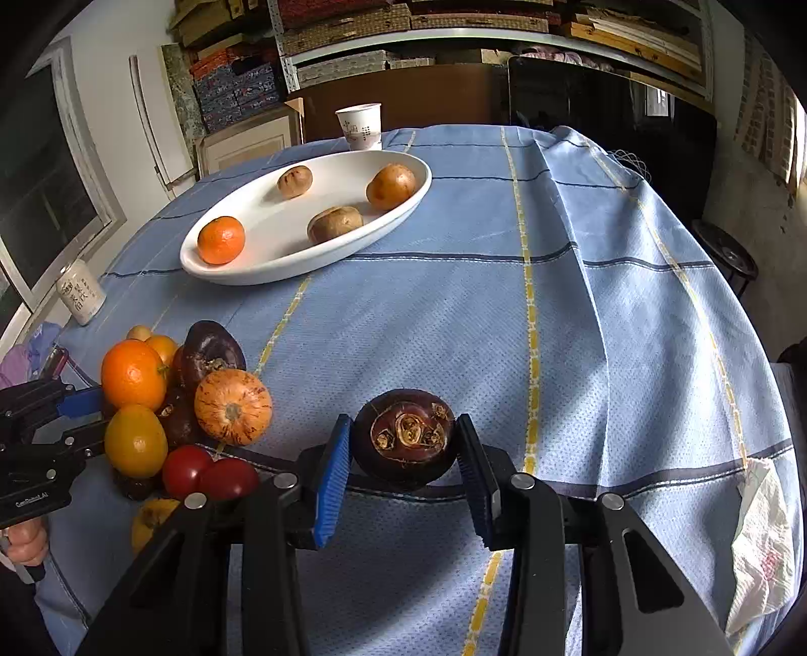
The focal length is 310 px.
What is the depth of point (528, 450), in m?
0.12
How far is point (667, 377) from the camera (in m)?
0.13
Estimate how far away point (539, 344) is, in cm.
16.0
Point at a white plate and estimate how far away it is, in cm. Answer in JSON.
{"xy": [290, 217], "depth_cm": 29.7}
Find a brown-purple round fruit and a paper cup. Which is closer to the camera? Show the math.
Brown-purple round fruit: pixel (402, 442), depth ~ 10.6 cm
Paper cup: pixel (359, 121), depth ~ 38.6 cm
Comparison: 10.6 < 38.6
Closer to the camera: brown-purple round fruit
